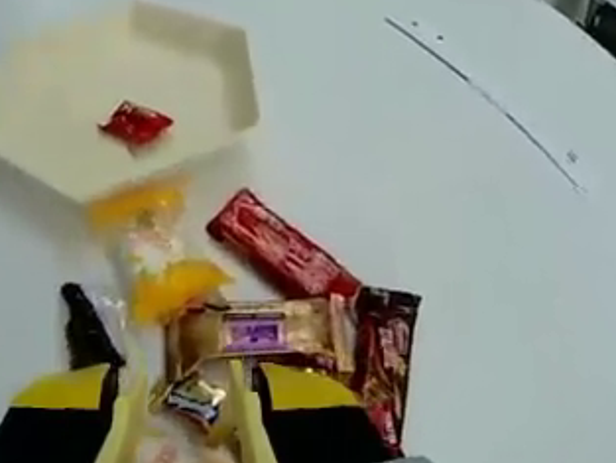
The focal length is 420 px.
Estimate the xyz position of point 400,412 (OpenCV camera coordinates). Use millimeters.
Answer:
(48, 84, 181)

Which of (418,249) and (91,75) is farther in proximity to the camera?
(91,75)

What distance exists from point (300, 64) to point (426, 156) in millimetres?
135

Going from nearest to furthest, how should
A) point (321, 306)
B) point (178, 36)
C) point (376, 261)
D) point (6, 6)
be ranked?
point (321, 306), point (376, 261), point (178, 36), point (6, 6)

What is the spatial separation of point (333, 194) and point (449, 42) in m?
0.309

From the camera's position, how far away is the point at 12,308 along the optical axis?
170 millimetres

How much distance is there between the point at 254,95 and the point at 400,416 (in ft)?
0.663

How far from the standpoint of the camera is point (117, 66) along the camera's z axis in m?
0.289

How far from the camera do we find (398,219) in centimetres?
26.3

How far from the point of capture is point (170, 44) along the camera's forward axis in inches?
12.14

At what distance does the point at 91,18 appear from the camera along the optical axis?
0.285 m

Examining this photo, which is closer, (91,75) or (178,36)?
(91,75)

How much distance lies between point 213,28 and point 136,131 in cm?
11.9

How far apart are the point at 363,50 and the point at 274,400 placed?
0.364m

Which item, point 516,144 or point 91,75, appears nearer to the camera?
point 91,75

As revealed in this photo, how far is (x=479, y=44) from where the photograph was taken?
46.3cm

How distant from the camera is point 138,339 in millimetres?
182

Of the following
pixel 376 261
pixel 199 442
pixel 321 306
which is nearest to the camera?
pixel 199 442

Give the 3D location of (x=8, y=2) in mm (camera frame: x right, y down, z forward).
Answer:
(-333, -268, 336)

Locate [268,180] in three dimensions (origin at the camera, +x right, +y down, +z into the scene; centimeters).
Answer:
(-2.4, -3.2, 25.7)

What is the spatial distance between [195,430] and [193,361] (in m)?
0.032

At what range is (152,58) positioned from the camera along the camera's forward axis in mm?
302

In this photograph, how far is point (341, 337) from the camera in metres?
0.194
